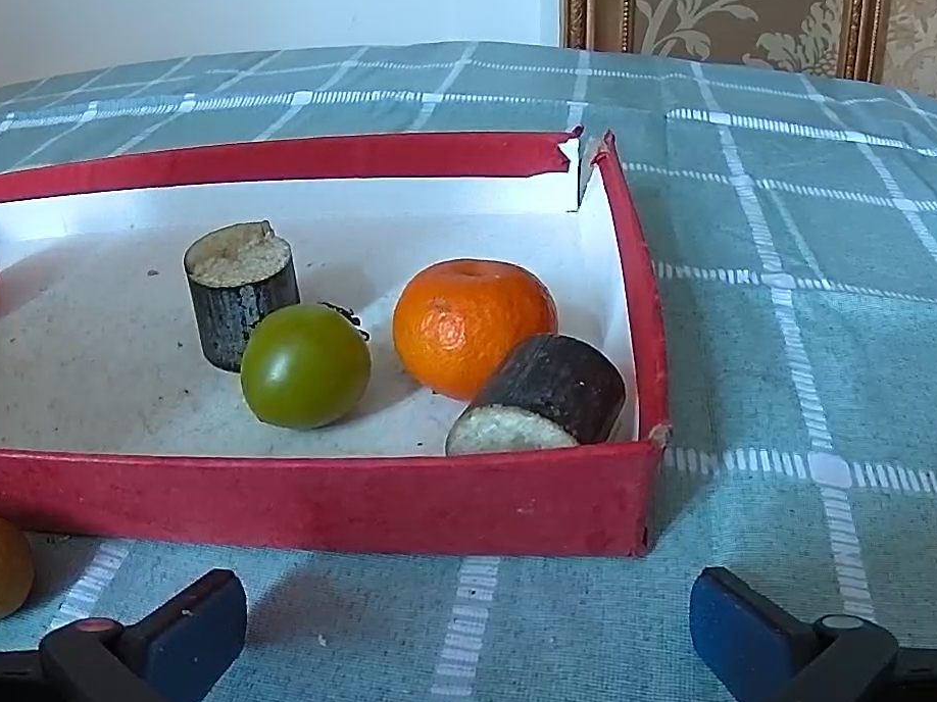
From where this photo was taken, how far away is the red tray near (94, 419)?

Roughly 213 mm

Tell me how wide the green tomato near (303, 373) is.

Roughly 35 mm

